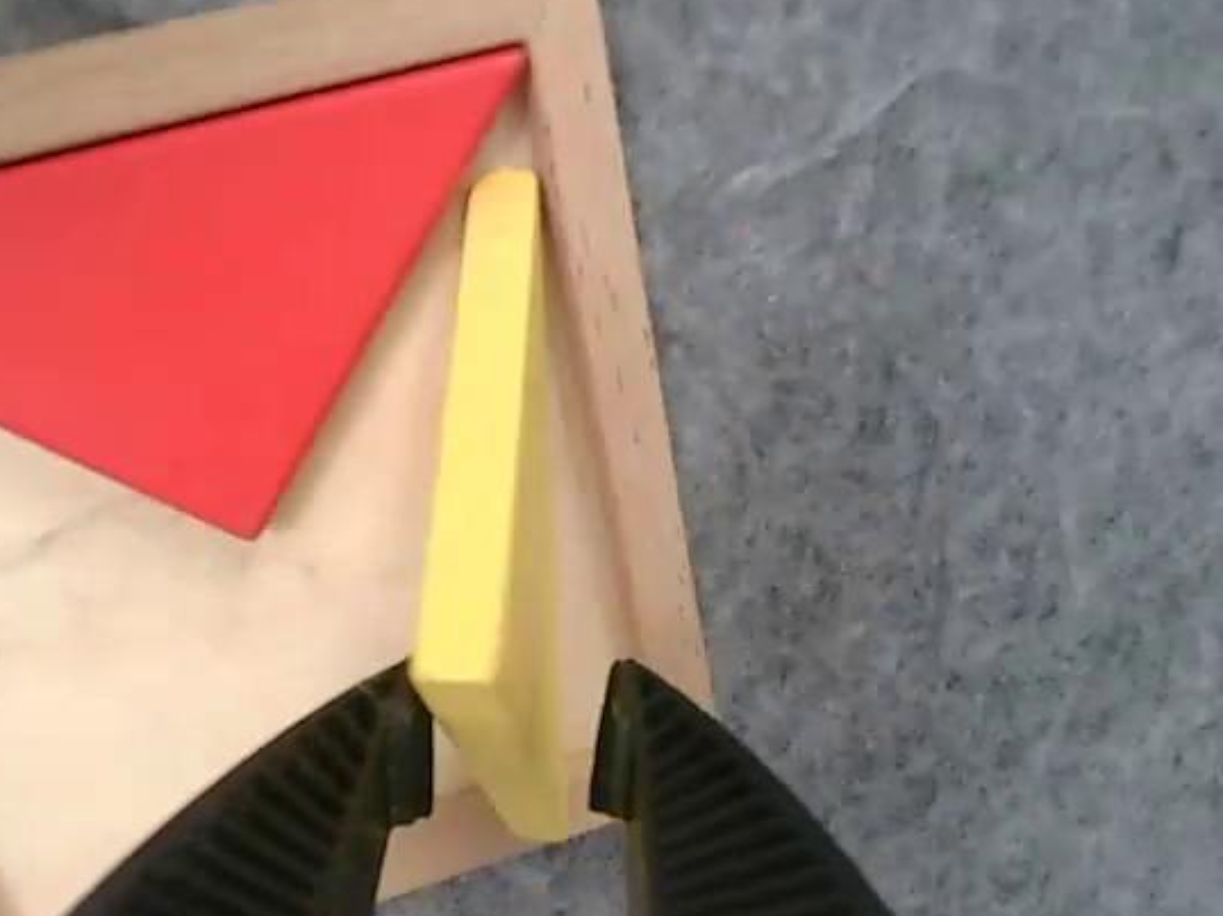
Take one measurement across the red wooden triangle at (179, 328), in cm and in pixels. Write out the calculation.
Real size ≈ 5.0 cm
Opposite edges: (134, 137), (227, 530)
Size in the image = √((227 − 134)² + (530 − 137)²) = 404 px
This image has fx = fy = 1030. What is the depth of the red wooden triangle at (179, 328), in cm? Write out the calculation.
Depth = focal length × real size / size in the image = 1030 × 5.0 / 404 = 12.7 cm
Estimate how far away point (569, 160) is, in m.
0.140
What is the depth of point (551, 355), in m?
0.149
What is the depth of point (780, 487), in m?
0.170
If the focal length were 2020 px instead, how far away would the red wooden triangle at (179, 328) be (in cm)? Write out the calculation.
Depth = focal length × real size / size in the image = 2020 × 5.0 / 404 = 25.0 cm
